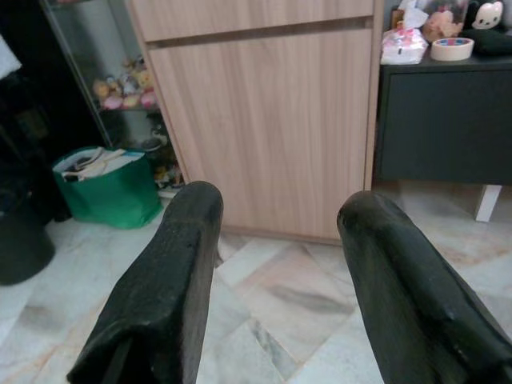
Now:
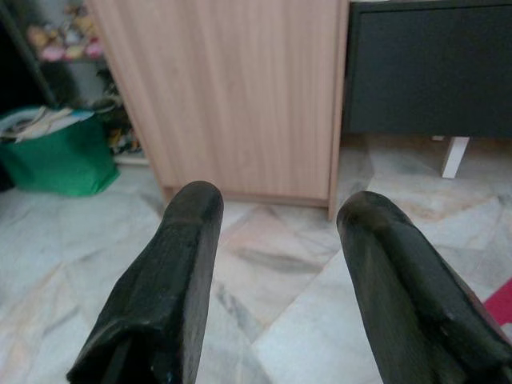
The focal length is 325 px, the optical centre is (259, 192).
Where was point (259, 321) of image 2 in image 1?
[293, 359]
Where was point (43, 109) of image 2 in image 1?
[100, 149]
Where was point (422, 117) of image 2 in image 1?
[452, 165]
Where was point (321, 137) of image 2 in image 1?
[353, 185]
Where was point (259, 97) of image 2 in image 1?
[296, 149]
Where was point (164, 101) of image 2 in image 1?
[210, 149]
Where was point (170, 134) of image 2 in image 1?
[214, 178]
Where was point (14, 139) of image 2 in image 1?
[76, 177]
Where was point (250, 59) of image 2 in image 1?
[289, 117]
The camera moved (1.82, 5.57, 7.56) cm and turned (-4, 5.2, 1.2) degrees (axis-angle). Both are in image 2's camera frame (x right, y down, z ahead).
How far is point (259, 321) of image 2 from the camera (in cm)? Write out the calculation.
Same point in image 1: (293, 359)
Lens distortion: small
Corrected for the turn = (293, 359) rotated by (4, -5.2, -1.2) degrees = (266, 330)
Shift in y = 330 - 321 = 9 px, too small to triangulate
Depth ~ 79.2 cm
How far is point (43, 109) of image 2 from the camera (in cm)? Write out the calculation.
Same point in image 1: (100, 149)
Lens distortion: small
Corrected for the turn = (100, 149) rotated by (4, -5.2, -1.2) degrees = (58, 127)
Shift in y = 127 - 109 = 18 px
Pixels from centre = 127 - 192 = -65 px
Depth = (focal length * move down - pixels from centre * move ahead) / shift = (325 * 5.57 - (-65) * 7.56) / 18 = (1810.25 - (-491.4)) / 18 = 2301.65 / 18 = 127.9 cm
